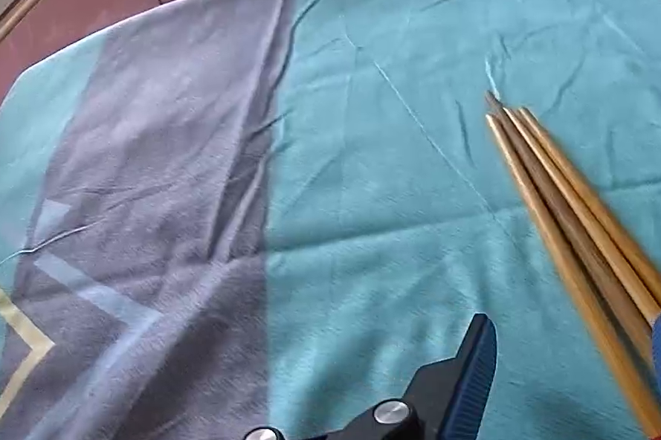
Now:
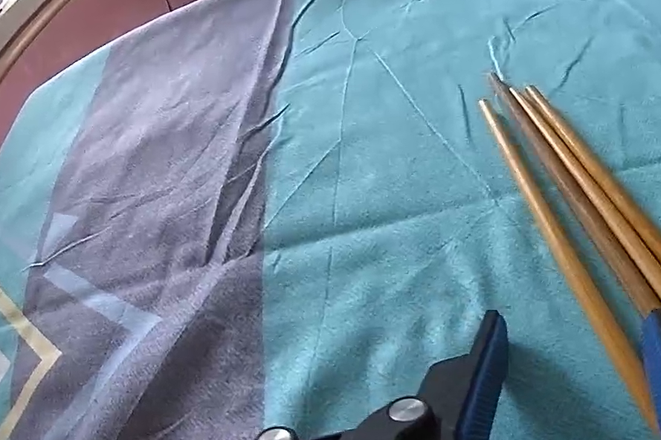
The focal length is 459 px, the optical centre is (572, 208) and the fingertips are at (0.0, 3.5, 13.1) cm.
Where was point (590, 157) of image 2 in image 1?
[578, 178]
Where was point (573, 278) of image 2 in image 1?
[567, 289]
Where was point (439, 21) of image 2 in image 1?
[438, 34]
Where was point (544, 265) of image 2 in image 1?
[538, 277]
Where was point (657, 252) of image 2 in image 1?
[639, 269]
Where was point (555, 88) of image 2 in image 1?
[548, 108]
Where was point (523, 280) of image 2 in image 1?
[519, 290]
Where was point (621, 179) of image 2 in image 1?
[608, 200]
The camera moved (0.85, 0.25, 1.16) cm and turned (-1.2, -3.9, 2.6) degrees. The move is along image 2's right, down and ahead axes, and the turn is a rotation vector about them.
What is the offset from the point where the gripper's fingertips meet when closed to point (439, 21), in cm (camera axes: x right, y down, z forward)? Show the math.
Same point in image 1: (438, 34)
Lens distortion: noticeable, but triangulation still works here
Without the rotation = (438, 34) rotated by (1.2, 3.9, -2.6) degrees = (463, 32)
Disparity in x = 463 − 439 = 24 px
Pixels from centre = 463 − 572 = -109 px
Depth = (focal length × move right − pixels from centre × move ahead) / disparity = (459 × 0.85 − (-109) × 1.16) / 24 = (390.15 − (-126.44)) / 24 = 516.59 / 24 = 21.5 cm
Right of the camera ≈ -6.9 cm
Down from the camera ≈ -9.7 cm
Offset = (right, down, depth) − fingertips = (-6.9, -9.7, 21.5) − (0.0, 3.5, 13.1) = (-6.9, -13.2, 8.4) cm
Between the fingers? no
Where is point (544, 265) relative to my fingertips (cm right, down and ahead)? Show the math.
Same point in image 1: (538, 277)
Lens distortion: small
Without the rotation = (538, 277) rotated by (1.2, 3.9, -2.6) degrees = (572, 268)
Disparity in x = 572 − 544 = 28 px
Pixels from centre = 572 − 572 = 0 px
Depth = (focal length × move right − pixels from centre × move ahead) / disparity = (459 × 0.85 − 0 × 1.16) / 28 = (390.15 − 0) / 28 = 390.15 / 28 = 13.9 cm
Right of the camera = (x − centre x) × depth / focal length = (544 − 572) × 13.9 / 459 = -0.8 cm
Down from the camera = (y − centre y) × depth / focal length = (265 − 208) × 13.9 / 459 = 1.7 cm
Offset = (right, down, depth) − fingertips = (-0.8, 1.7, 13.9) − (0.0, 3.5, 13.1) = (-0.8, -1.8, 0.8) cm
Between the fingers? maybe
